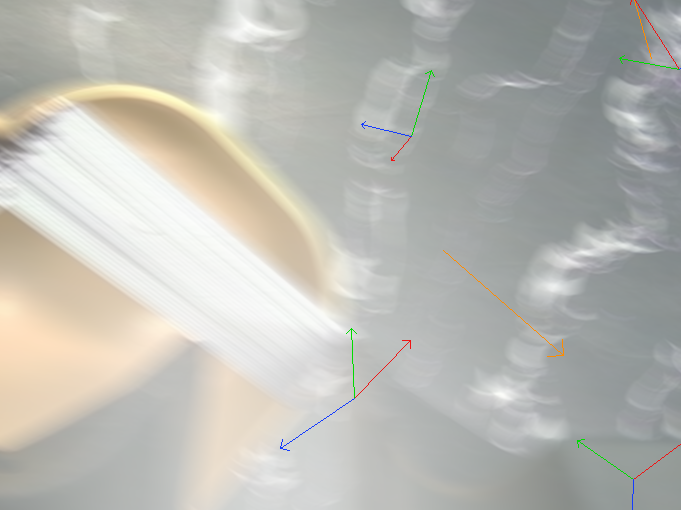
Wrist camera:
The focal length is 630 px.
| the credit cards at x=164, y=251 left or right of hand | left |
